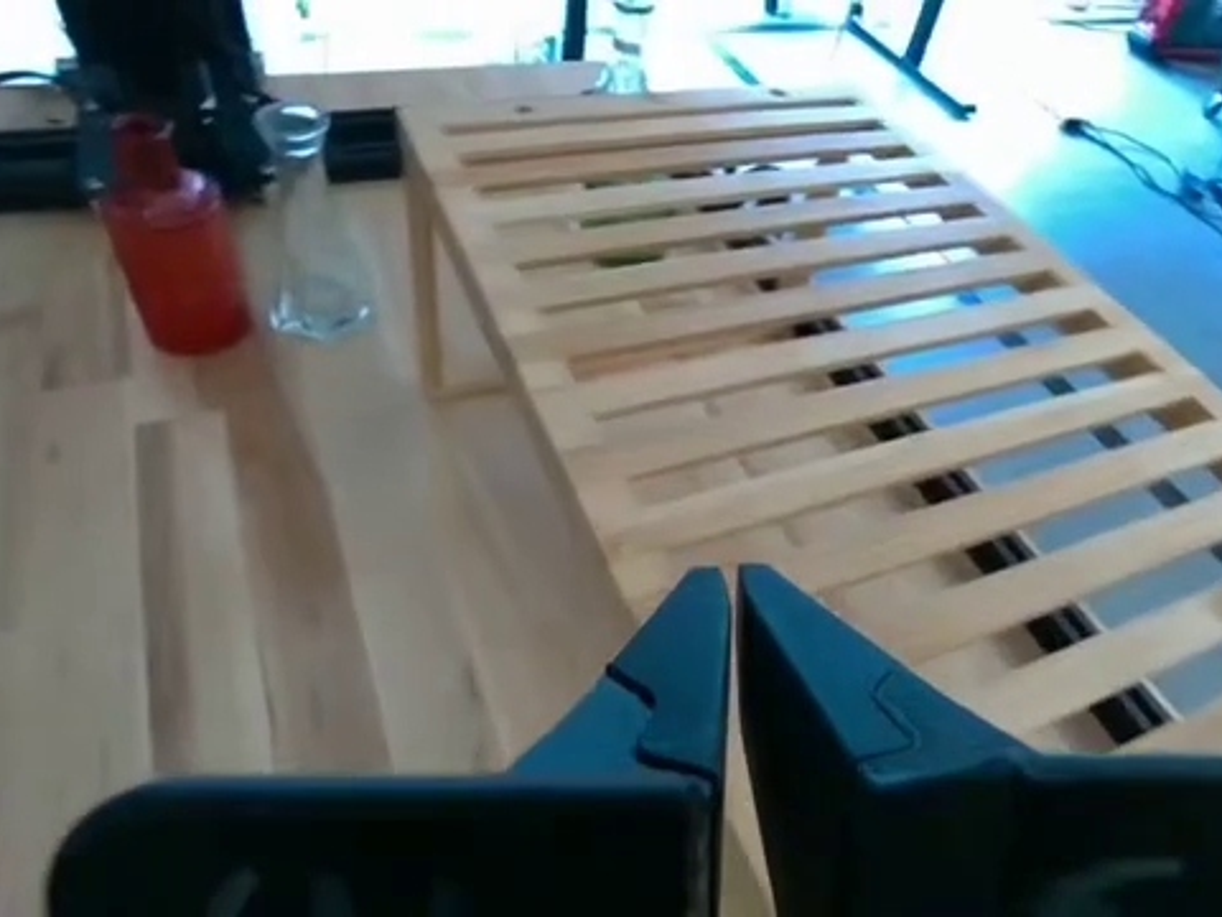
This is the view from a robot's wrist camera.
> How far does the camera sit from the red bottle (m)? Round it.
Roughly 0.43 m.
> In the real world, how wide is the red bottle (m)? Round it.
Roughly 0.06 m.
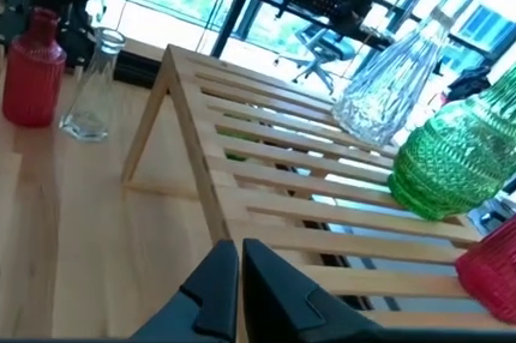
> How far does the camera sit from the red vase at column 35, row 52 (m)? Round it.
Roughly 0.41 m.
